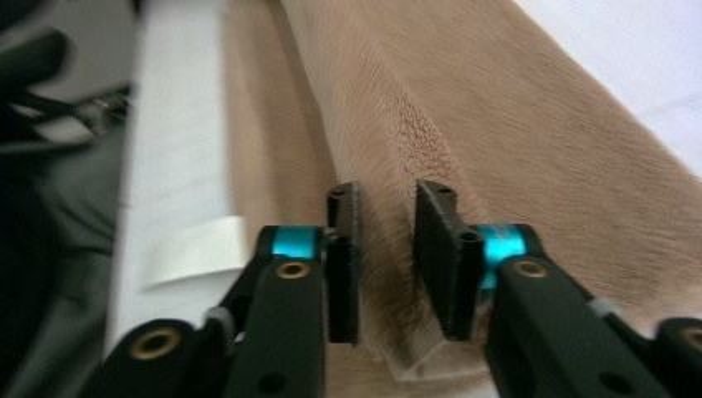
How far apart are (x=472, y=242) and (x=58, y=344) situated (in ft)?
1.05

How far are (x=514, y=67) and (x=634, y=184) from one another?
0.09 metres

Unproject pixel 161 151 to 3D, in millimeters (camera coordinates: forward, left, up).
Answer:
(259, 136, 35)

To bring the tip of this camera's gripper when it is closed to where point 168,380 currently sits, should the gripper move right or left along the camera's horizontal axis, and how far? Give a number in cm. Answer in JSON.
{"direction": "left", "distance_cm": 3.4}

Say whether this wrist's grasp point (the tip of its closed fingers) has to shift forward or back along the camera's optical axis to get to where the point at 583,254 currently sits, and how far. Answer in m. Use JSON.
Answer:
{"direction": "forward", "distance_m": 0.034}

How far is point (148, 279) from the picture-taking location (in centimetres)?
20.3

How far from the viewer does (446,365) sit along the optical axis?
0.10m

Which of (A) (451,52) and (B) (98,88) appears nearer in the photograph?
(A) (451,52)

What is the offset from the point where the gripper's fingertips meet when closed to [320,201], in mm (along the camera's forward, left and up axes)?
(85, 25, 7)

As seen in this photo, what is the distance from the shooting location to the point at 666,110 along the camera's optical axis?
20.0 centimetres

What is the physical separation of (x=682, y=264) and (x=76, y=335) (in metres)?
0.37

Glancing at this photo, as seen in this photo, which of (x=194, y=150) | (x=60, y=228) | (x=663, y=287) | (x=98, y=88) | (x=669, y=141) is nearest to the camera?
(x=663, y=287)

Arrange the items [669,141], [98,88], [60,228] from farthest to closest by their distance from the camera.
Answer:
1. [98,88]
2. [60,228]
3. [669,141]

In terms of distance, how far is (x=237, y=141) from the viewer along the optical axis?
0.779 ft

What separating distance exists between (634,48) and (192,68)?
329 millimetres

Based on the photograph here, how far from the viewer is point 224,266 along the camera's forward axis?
198 millimetres

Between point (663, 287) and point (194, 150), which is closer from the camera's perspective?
point (663, 287)

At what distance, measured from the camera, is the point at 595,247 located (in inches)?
5.81

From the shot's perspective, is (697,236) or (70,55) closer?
(697,236)

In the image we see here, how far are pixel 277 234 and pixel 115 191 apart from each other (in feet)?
1.15

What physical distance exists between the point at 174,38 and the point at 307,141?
0.22 metres

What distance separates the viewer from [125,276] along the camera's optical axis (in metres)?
0.21

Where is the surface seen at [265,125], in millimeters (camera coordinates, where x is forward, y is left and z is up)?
(233, 54, 48)

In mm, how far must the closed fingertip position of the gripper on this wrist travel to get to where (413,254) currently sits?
15

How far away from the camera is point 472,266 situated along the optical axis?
0.08m

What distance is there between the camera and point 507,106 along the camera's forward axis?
0.19 metres

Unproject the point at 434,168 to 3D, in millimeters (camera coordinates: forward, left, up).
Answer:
(141, -33, 12)
